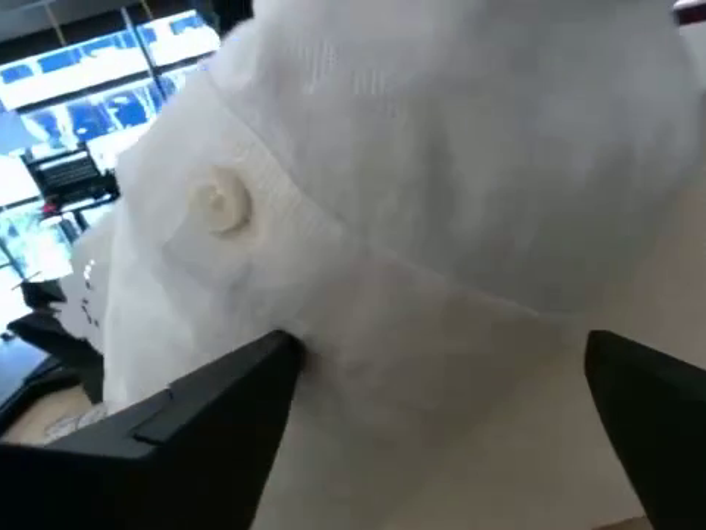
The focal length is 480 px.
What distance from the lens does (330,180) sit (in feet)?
0.32

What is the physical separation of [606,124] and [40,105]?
4.74 meters

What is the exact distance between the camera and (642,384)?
0.08 m

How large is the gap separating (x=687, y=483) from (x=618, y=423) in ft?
0.06

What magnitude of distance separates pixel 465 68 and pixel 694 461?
0.08 m

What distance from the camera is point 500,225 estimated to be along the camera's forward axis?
3.94 inches

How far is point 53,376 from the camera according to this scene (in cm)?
65.2

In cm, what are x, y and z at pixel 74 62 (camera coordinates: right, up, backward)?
(-212.2, 155.1, -386.5)

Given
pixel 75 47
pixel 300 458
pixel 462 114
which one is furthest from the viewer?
pixel 75 47

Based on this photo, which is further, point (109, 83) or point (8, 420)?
point (109, 83)

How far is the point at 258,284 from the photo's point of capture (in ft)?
0.35

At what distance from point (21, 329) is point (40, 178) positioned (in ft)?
13.97

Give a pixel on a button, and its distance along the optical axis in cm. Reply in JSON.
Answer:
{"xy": [222, 205], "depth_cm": 10.5}

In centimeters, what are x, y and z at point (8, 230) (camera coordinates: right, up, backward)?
(-283.1, 28.4, -420.6)

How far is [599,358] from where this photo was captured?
0.10 metres

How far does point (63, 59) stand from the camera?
385.8 cm

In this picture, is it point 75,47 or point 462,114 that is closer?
point 462,114

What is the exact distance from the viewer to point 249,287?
107 millimetres
